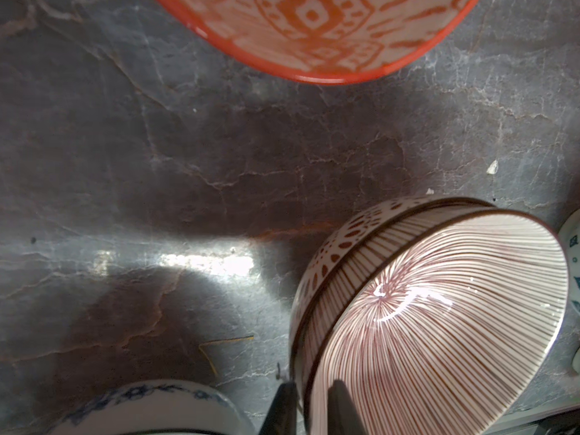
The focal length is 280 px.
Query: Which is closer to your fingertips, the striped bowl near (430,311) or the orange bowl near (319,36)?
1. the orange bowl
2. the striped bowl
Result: 2
